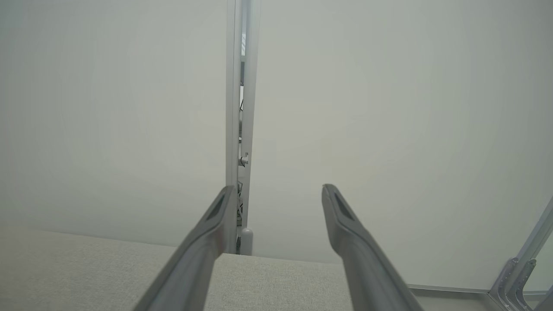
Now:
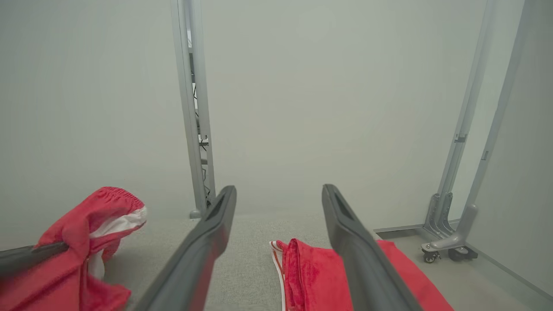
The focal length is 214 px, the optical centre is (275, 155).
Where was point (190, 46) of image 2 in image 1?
[243, 54]
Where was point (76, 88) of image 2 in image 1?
[125, 87]
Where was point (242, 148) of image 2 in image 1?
[283, 169]
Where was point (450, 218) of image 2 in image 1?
[526, 289]
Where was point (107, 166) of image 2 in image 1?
[146, 168]
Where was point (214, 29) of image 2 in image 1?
[271, 34]
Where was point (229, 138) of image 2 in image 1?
[271, 157]
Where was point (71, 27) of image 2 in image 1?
[125, 25]
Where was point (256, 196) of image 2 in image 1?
[291, 223]
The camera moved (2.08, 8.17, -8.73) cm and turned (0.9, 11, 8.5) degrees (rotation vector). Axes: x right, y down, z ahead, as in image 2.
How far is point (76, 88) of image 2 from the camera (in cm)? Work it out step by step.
In image 1: (125, 87)
Lens distortion: too large to triangulate
Depth by eye ≈ 57.4 cm
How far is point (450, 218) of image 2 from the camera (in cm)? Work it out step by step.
In image 1: (526, 289)
Lens distortion: too large to triangulate
Depth by eye ≈ 92.7 cm
